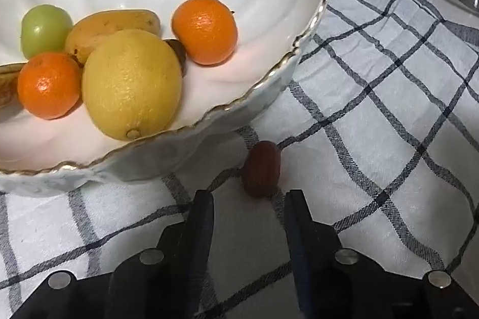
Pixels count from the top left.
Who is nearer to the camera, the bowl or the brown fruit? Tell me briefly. Should be the bowl.
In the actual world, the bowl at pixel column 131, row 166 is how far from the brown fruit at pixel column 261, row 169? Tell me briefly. My estimate is 2.7 inches.
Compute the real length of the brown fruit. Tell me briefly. About 1.2 inches, I think.
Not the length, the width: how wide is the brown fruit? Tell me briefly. Maybe 0.7 inches.
